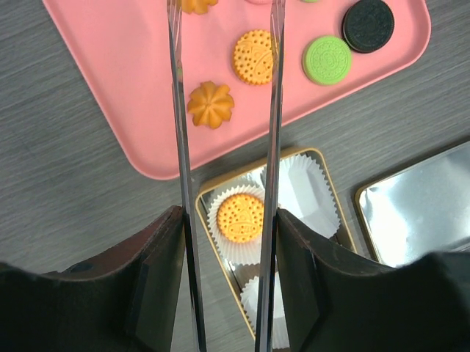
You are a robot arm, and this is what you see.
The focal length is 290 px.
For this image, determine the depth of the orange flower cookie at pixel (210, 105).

26 cm

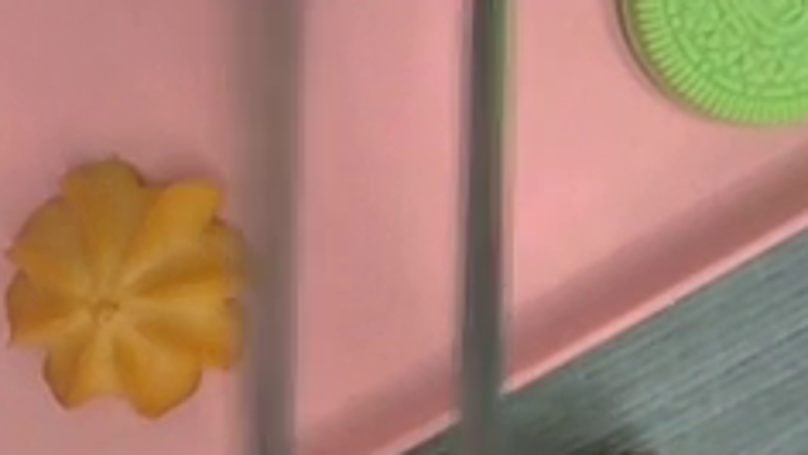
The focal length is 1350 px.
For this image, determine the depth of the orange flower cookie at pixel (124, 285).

22 cm

